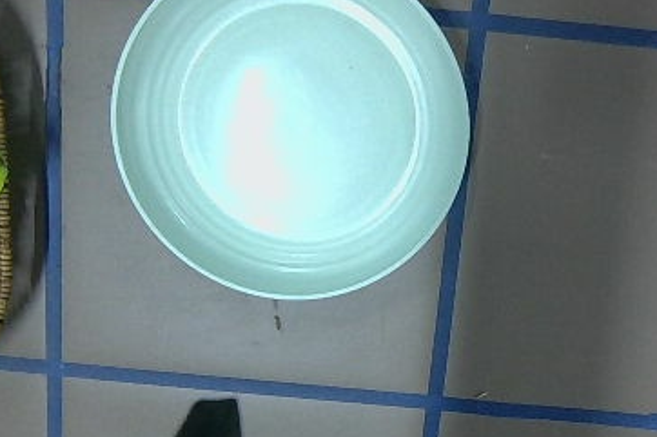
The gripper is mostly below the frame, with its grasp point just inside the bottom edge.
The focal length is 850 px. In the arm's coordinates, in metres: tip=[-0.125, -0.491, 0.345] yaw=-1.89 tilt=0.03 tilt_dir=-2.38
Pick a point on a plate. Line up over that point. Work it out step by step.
Plate: pixel (287, 115)
Going straight down, the gripper lands at: (454, 156)
Error right in the picture ≈ -0.094 m
Error up in the picture ≈ 0.024 m
Picture right, in the arm's axes = (cos(yaw), sin(yaw)) = (cos(-1.89), sin(-1.89)) = (-0.314, -0.949)
Picture up, in the arm's axes = (-sin(yaw), cos(yaw)) = (0.949, -0.314)
Move = error right · picture right + error up · picture up = -0.094 · (-0.314, -0.949) + 0.024 · (0.949, -0.314) = (0.052, 0.082) m
Goal = tip + move = (-0.125, -0.491) + (0.052, 0.082) = (-0.073, -0.409) m
Length of the move = √(0.052² + 0.082²) = 0.097 m
Lined up before the move (within 0.02 m)? 0.097 ≥ 0.02, so no
